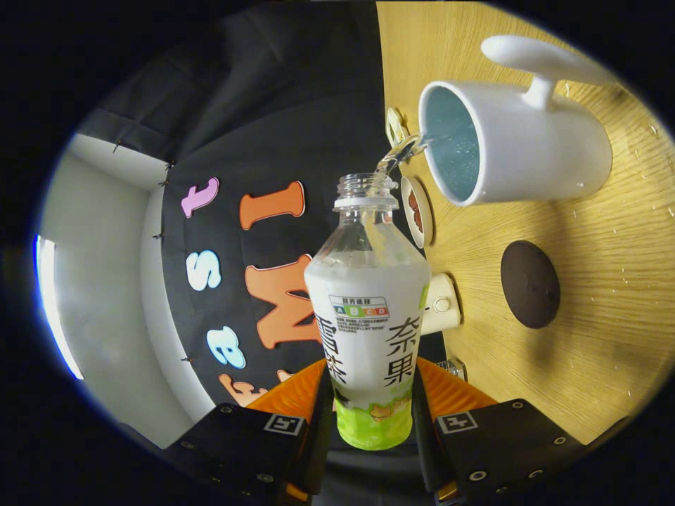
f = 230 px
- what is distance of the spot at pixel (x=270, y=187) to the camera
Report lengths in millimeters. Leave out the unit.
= 839
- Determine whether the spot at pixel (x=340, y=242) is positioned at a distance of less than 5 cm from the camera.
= no
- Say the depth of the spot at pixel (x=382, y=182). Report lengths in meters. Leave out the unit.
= 0.095
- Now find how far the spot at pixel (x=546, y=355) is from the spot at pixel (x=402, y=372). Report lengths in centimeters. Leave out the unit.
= 16.3
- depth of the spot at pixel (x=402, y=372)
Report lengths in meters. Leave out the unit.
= 0.095
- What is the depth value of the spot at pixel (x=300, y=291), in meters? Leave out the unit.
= 0.745
